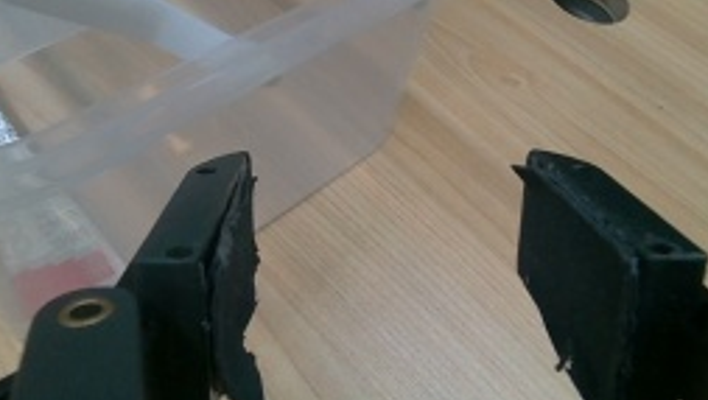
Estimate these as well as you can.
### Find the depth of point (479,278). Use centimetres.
Point (479,278) lies at roughly 23 centimetres from the camera.

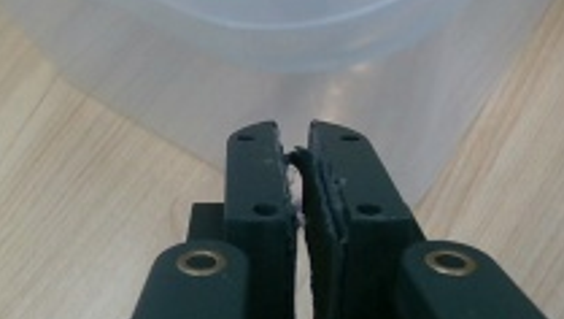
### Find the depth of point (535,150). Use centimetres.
Point (535,150) lies at roughly 19 centimetres from the camera.

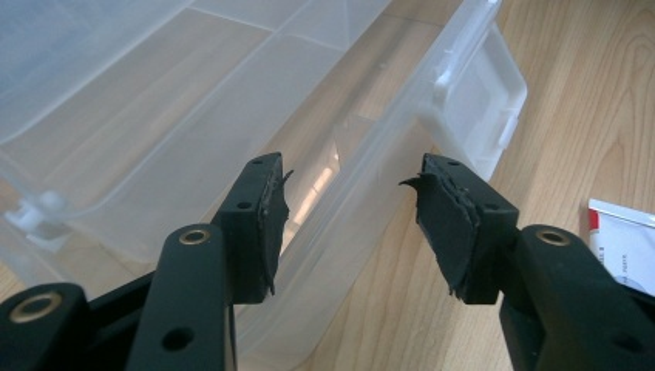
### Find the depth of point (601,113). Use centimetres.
Point (601,113) lies at roughly 23 centimetres from the camera.

